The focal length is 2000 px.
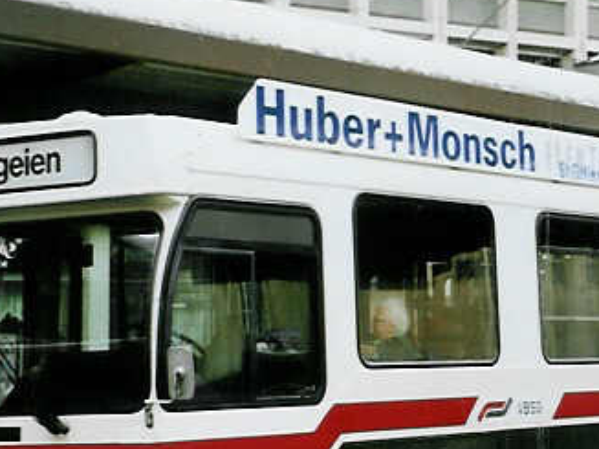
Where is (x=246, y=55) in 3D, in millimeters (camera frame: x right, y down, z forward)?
(-405, -1293, 15446)

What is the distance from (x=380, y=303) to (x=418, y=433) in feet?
2.53

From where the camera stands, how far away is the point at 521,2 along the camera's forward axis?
39919 mm

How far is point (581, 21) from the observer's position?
40444 mm

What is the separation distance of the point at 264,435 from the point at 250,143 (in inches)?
57.9

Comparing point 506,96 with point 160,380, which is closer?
point 160,380

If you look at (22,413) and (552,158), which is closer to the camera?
(22,413)

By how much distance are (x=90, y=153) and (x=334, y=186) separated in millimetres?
1525

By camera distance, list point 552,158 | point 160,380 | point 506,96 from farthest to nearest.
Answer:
1. point 506,96
2. point 552,158
3. point 160,380

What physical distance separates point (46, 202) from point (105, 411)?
1089mm

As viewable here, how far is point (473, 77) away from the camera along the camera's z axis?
17.7m

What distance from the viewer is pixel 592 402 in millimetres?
12668

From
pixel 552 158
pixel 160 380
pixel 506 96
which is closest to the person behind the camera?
pixel 160 380

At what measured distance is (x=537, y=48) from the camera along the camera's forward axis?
132 feet

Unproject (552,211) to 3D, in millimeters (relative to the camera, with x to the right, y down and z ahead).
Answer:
(1585, -80, 12506)

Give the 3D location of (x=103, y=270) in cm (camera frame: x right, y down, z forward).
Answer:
(-94, 22, 981)

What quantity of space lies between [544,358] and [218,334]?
3056 millimetres

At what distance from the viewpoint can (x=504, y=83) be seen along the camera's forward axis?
18070 mm

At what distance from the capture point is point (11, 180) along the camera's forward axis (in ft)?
33.2

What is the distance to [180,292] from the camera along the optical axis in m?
9.70

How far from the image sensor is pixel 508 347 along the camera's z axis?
12.0 meters

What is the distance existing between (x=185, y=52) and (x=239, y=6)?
0.71 meters
